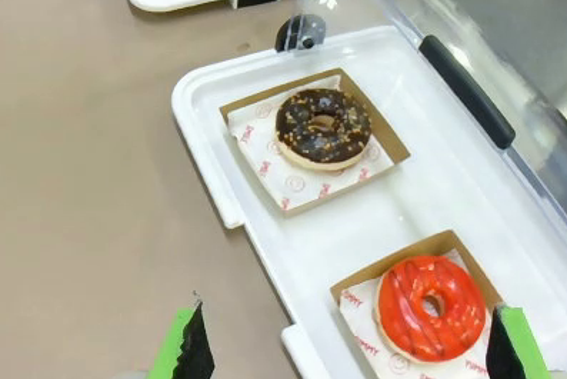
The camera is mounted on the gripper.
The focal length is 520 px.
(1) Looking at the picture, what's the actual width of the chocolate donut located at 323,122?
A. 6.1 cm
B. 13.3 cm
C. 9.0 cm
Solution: C. 9.0 cm
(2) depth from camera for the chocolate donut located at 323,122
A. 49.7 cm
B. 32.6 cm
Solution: A. 49.7 cm
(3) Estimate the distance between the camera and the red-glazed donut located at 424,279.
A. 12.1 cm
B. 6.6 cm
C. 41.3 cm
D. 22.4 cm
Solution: C. 41.3 cm
